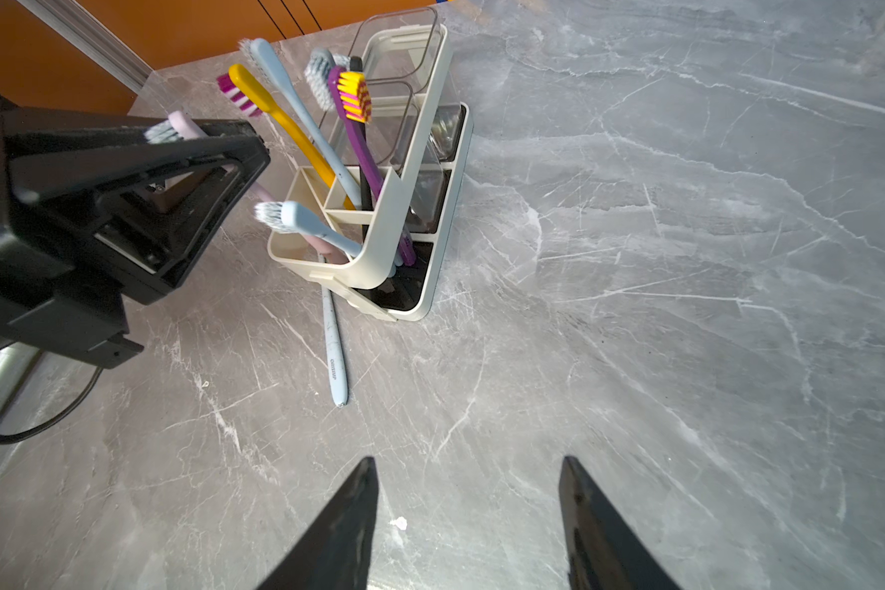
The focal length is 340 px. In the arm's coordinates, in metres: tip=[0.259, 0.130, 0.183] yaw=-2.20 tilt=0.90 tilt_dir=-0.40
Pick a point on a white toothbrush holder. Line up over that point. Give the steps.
White toothbrush holder: at (415, 146)
Spot straight below the gripper: (532, 452)
Offset right in the image ≈ -0.065 m
Offset up in the image ≈ 0.198 m
Image right, in the arm's axes = (cos(yaw), sin(yaw)) = (cos(-2.20), sin(-2.20)) = (-0.589, -0.808)
Image up, in the arm's axes = (-sin(yaw), cos(yaw)) = (0.808, -0.589)
Move = offset right × image right + offset up × image up = -0.065 × (-0.589, -0.808) + 0.198 × (0.808, -0.589) = (0.198, -0.064) m
Target = tip + move = (0.259, 0.130) + (0.198, -0.064) = (0.457, 0.066) m
Length of the move = √(0.198² + (-0.064)²) = 0.208 m
Lined up to begin with (within 0.02 m)? 0.208 ≥ 0.02, so no
